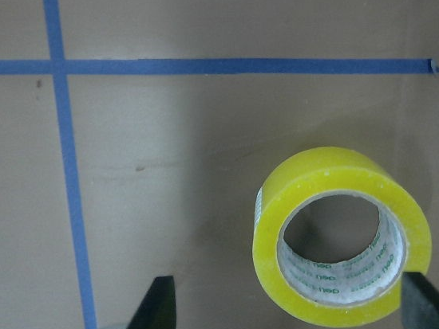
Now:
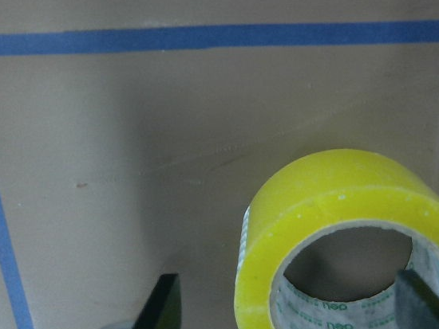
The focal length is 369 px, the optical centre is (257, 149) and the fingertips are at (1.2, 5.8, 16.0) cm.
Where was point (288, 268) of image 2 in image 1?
[290, 226]
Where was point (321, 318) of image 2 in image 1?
[312, 271]
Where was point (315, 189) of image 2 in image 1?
[309, 168]
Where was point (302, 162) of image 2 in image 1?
[301, 154]
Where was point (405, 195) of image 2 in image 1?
[368, 173]
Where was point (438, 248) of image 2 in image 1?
[390, 211]
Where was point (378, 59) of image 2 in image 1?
[354, 84]
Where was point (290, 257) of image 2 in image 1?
[291, 215]
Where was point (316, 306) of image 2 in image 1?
[308, 264]
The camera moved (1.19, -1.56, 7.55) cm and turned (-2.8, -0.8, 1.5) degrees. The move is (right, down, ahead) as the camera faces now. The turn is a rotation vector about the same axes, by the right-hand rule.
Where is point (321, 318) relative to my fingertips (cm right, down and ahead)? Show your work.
Match in image 1: (312, 271)
Lens distortion: small
With the camera's turn undone = (312, 271) rotated by (2.8, 0.8, -1.5) degrees = (319, 250)
Disparity in y = 250 - 318 = -68 px
Pixels from centre = 250 - 149 = 101 px
Depth = (focal length * move down - pixels from centre * move ahead) / disparity = (369 * (-1.56) - 101 * 7.55) / (-68) = (-575.64 - 762.55) / (-68) = -1338.19 / (-68) = 19.7 cm
Right of the camera = (x - centre x) * depth / focal length = (321 - 257) * 19.7 / 369 = 3.4 cm
Down from the camera = (y - centre y) * depth / focal length = (318 - 149) * 19.7 / 369 = 9.0 cm
Offset = (right, down, depth) - fingertips = (3.4, 9.0, 19.7) - (1.2, 5.8, 16.0) = (2.2, 3.2, 3.7) cm
Would closing now pinch that exact spot? no
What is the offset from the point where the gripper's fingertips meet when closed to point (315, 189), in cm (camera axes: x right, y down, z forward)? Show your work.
Match in image 1: (309, 168)
Lens distortion: small
With the camera's turn undone = (309, 168) rotated by (2.8, 0.8, -1.5) degrees = (314, 149)
Disparity in y = 149 - 189 = -40 px
Pixels from centre = 149 - 149 = 0 px
Depth = (focal length * move down - pixels from centre * move ahead) / disparity = (369 * (-1.56) - 0 * 7.55) / (-40) = (-575.64 - 0) / (-40) = -575.64 / (-40) = 14.4 cm
Right of the camera = (x - centre x) * depth / focal length = (315 - 257) * 14.4 / 369 = 2.3 cm
Down from the camera = (y - centre y) * depth / focal length = (189 - 149) * 14.4 / 369 = 1.6 cm
Offset = (right, down, depth) - fingertips = (2.3, 1.6, 14.4) - (1.2, 5.8, 16.0) = (1.1, -4.2, -1.6) cm
Would closing now pinch that exact spot? no
